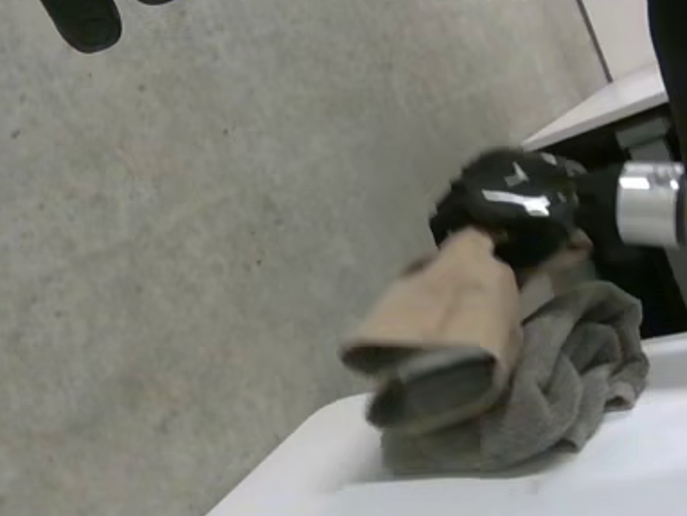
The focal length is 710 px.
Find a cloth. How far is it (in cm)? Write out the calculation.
Location: (583, 369)
Opposite edges: (441, 472), (640, 315)
Size in pixels = √((640 − 441)² + (472 − 315)²) = 253 px
Actual size ≈ 23.0 cm
Depth = focal length × actual size / size in pixels = 710 × 23.0 / 253 = 64.5 cm
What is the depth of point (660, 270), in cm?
182.1
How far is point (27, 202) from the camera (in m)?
0.70
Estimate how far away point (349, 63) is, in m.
1.24
